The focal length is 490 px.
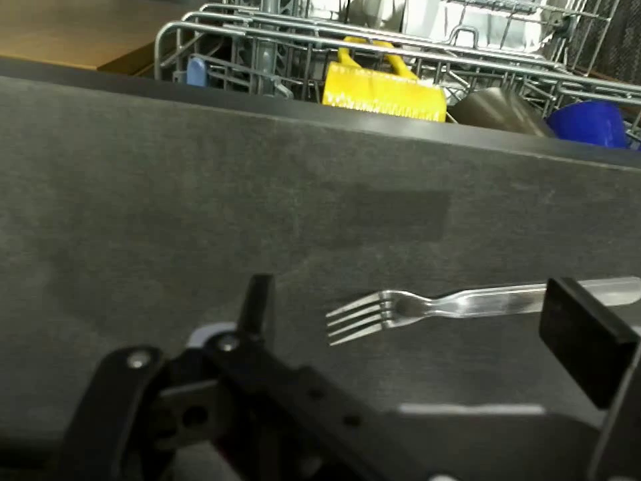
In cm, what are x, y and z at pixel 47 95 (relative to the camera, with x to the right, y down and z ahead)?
(-12.1, -6.4, 21.7)

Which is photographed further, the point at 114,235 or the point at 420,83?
the point at 420,83

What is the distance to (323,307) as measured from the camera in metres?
0.273

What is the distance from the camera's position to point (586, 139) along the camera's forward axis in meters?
0.398

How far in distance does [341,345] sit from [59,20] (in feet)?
1.632

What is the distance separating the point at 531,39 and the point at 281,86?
1.795 ft

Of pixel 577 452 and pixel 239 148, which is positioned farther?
pixel 239 148

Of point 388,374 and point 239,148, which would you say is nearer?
point 239,148

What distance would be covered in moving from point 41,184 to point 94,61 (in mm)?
191

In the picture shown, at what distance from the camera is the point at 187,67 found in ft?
1.188

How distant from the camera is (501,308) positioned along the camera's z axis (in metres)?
0.275

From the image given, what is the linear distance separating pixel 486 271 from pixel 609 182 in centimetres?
7.3

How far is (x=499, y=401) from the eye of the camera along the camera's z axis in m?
0.311

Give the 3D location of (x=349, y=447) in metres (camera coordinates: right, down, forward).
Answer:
(0.005, 0.032, 0.077)

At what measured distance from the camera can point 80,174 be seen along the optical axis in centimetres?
23.4

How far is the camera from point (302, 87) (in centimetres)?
41.4

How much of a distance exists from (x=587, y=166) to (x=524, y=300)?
80 millimetres

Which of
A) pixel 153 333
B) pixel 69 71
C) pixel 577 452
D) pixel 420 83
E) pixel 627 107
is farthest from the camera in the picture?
pixel 627 107

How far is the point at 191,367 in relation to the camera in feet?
0.366

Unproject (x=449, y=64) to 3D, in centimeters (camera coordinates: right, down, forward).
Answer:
(10.9, -14.9, 41.4)

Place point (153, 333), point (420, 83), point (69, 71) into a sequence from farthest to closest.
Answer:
point (420, 83), point (153, 333), point (69, 71)

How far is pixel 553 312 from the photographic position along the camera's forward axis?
15.4 centimetres

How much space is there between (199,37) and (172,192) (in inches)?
7.93
